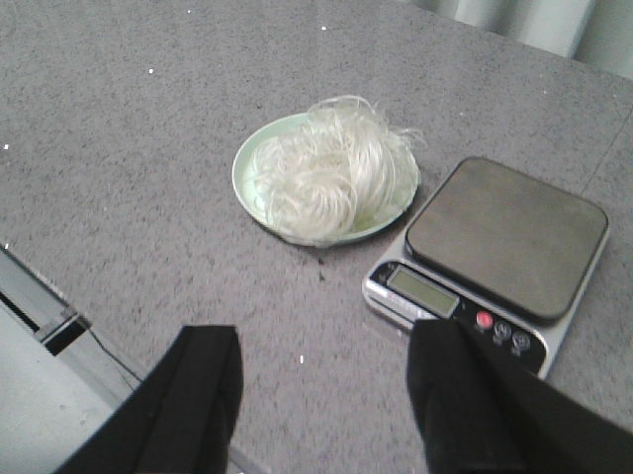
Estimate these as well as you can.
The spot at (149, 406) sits 8.2 cm from the camera.
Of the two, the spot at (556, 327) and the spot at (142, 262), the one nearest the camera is the spot at (556, 327).
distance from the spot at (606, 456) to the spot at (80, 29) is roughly 78.6 cm
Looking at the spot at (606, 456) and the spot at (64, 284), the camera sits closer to the spot at (606, 456).
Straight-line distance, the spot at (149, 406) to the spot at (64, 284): 38.1 cm.
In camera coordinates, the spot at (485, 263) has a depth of 39.2 cm.
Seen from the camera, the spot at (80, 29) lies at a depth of 69.0 cm.
